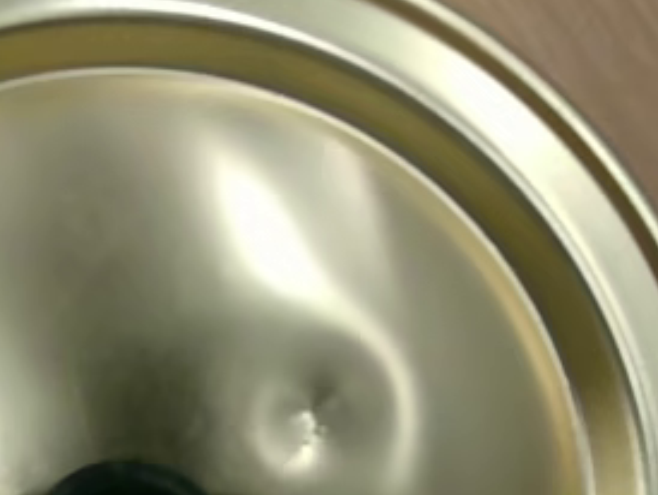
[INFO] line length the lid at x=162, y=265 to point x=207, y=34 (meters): 0.037
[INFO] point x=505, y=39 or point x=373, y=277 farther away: point x=505, y=39
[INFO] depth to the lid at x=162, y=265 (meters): 0.149
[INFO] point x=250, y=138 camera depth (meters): 0.151
